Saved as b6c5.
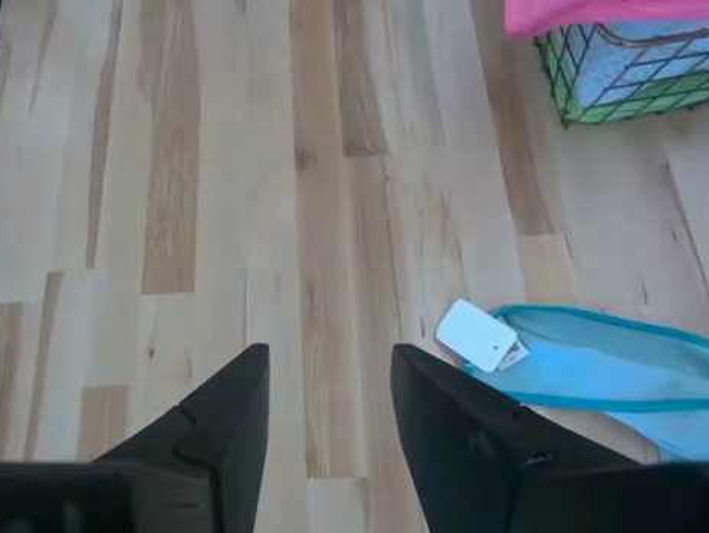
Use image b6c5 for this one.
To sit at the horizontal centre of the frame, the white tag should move left.
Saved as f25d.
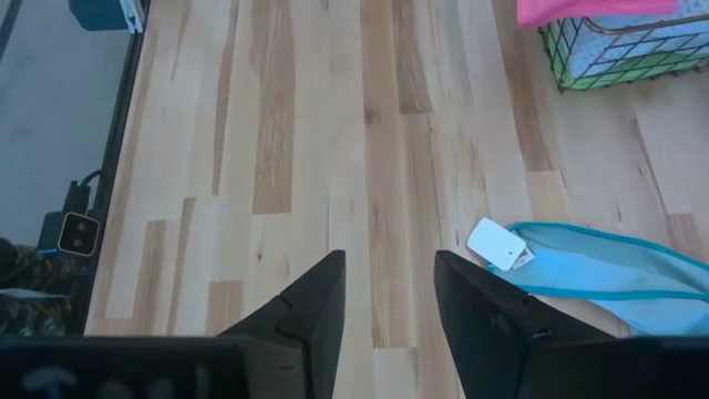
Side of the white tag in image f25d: right.
